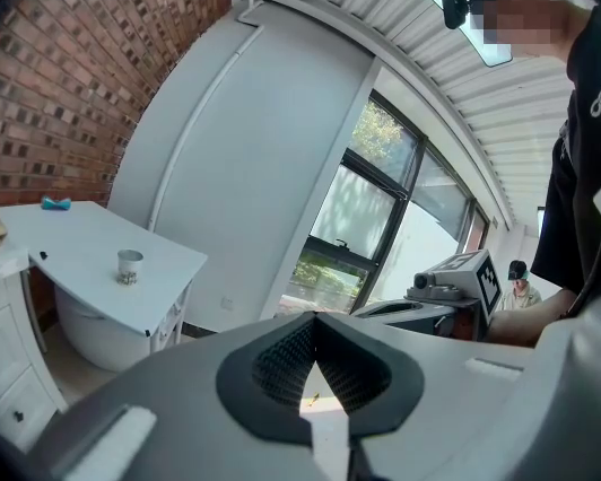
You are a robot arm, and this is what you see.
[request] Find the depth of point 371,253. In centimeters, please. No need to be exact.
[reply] ~168 cm.
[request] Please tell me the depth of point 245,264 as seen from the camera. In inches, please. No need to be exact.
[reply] ~43 in.
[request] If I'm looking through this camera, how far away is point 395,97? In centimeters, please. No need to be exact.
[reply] ~125 cm.
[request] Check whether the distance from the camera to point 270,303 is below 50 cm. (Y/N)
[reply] N.
